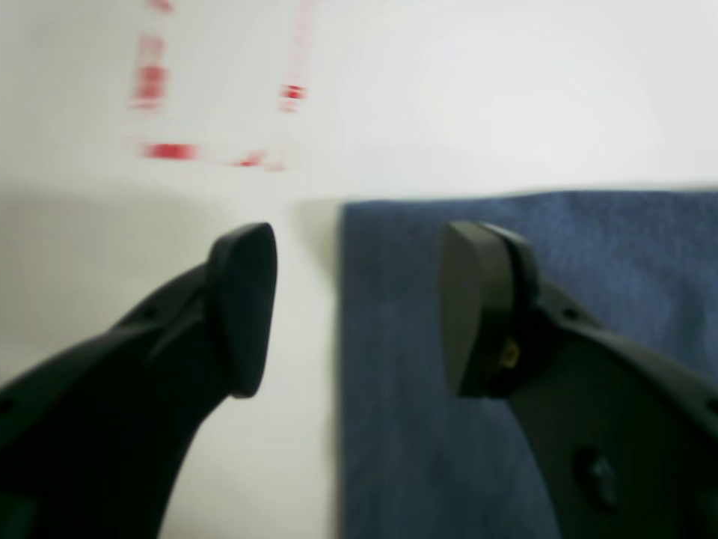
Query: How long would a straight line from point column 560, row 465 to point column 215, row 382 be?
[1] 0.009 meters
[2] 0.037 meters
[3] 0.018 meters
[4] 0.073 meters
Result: [4]
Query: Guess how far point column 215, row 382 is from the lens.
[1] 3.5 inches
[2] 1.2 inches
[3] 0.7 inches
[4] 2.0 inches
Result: [1]
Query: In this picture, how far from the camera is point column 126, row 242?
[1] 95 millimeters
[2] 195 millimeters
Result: [2]
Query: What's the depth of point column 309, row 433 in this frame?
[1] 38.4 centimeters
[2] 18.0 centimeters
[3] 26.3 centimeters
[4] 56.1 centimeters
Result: [2]
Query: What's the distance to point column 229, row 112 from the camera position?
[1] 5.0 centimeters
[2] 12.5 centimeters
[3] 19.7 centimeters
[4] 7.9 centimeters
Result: [3]
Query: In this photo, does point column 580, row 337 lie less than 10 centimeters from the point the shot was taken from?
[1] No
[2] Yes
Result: [2]
